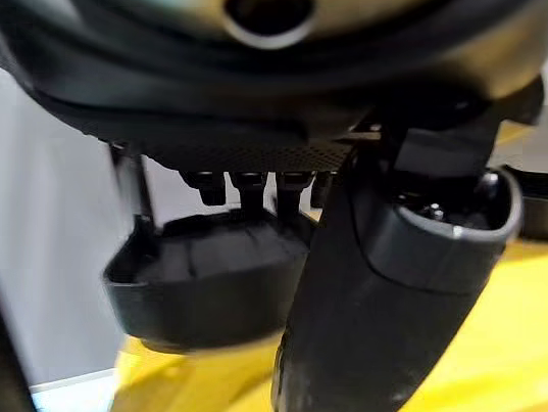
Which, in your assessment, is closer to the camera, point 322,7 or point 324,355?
point 322,7

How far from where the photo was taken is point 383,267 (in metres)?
0.05

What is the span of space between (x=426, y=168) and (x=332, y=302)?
1.16 inches

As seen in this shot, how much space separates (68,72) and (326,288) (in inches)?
2.24

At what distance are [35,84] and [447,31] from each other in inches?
2.48

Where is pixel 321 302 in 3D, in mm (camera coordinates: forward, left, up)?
(62, -10, -20)

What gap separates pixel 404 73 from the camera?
0.153ft

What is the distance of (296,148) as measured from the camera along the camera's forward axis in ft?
0.24

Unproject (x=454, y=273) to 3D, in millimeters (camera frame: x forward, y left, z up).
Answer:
(49, -29, -11)

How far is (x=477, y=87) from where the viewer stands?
4.9 centimetres

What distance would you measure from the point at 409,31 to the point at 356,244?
0.106ft

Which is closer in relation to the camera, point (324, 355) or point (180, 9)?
point (180, 9)

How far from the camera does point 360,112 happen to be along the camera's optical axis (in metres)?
0.06

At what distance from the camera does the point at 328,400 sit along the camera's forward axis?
0.07 meters

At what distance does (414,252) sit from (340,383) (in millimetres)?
36

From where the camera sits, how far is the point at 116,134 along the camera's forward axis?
0.06m

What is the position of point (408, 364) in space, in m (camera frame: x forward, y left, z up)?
(0.059, -0.026, -0.031)

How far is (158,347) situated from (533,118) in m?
0.17

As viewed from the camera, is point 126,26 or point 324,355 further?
point 324,355

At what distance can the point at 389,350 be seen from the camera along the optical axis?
0.06 meters

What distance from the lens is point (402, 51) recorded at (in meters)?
0.04
